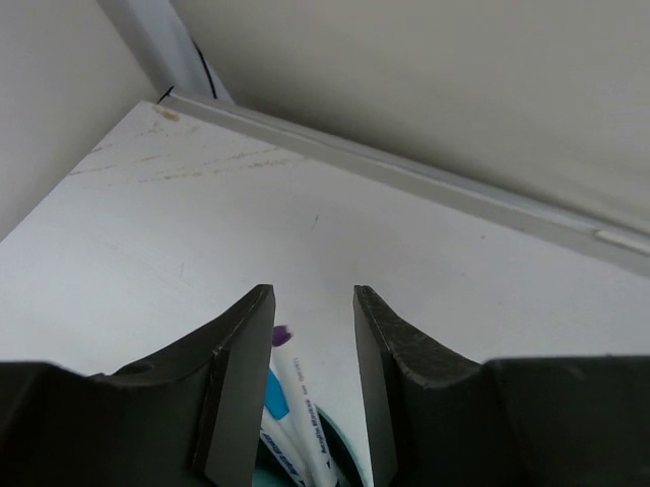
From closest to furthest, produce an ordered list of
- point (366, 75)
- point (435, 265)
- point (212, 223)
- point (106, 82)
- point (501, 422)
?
point (501, 422)
point (435, 265)
point (366, 75)
point (212, 223)
point (106, 82)

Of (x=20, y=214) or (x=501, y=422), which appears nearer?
(x=501, y=422)

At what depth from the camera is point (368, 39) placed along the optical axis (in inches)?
12.87

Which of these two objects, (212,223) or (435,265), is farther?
(212,223)

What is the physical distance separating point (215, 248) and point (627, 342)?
13.72 inches

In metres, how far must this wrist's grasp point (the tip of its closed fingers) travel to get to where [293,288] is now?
0.201

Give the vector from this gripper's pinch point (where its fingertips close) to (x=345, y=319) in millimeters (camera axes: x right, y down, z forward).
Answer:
(21, 42, 179)

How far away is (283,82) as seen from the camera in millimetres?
455

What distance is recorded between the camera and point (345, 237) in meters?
0.367

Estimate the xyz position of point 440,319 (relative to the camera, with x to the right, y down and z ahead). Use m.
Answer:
(0.090, 0.056, 0.319)

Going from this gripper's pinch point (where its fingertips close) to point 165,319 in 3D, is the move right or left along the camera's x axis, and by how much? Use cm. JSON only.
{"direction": "left", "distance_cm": 13.8}

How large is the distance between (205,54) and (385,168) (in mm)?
308

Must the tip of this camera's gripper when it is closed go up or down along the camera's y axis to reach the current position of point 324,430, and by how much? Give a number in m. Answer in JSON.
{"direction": "down", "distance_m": 0.081}

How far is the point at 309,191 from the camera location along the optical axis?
0.398 m

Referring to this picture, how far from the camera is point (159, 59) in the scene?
1.682 feet

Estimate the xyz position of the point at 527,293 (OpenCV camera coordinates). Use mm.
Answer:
(162, 36, 320)

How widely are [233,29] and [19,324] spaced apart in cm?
36.6

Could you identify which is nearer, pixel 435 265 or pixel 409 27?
pixel 409 27

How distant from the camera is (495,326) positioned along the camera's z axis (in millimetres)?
311

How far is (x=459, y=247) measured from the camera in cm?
34.8

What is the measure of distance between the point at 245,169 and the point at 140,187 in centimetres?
11.7

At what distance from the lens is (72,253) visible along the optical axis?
1.307 ft

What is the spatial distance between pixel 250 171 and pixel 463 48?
0.768 feet

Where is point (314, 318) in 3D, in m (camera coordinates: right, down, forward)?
(-0.011, 0.058, 0.333)

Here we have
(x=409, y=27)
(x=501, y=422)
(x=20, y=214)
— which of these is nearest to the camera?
(x=501, y=422)

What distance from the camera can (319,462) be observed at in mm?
196

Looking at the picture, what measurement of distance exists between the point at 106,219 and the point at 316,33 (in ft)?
0.925
